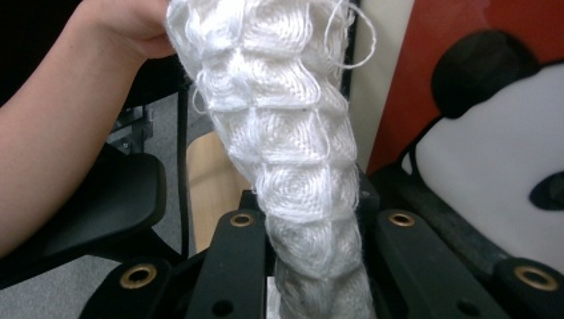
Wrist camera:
depth check: the point at (165,257) vs the point at (311,32), which is farther Answer: The point at (165,257)
Give me the depth of the point at (338,148). Measure in centimetres. Roughly is fine. Answer: Roughly 7 centimeters
What's the distance to the point at (97,266) from the camera position? Measure in centimetres. Roughly is fine. Answer: Roughly 113 centimeters
Quick one: depth of the point at (124,73)? Measure in centimetres. Roughly is fine. Answer: Roughly 24 centimeters
what depth is the point at (69,168) at
Measure in centimetres. Roughly is fine. Answer: Roughly 25 centimeters
Depth to the point at (317,230), please. Measure in centimetres. Roughly is fine. Answer: Roughly 7 centimeters
What is the Euclidean distance between the point at (69,168) and the point at (97,266)? Measure in centimetres. Roughly is fine. Answer: Roughly 110 centimeters
